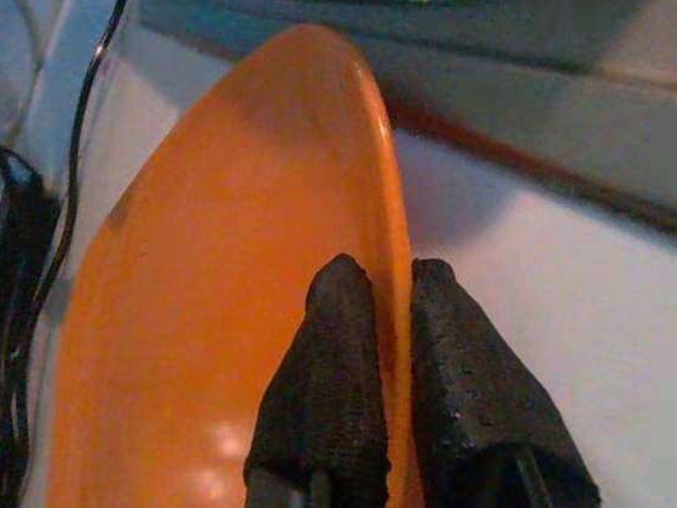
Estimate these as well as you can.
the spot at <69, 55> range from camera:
37 centimeters
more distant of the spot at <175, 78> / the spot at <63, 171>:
the spot at <63, 171>
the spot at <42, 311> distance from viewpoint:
35 centimeters
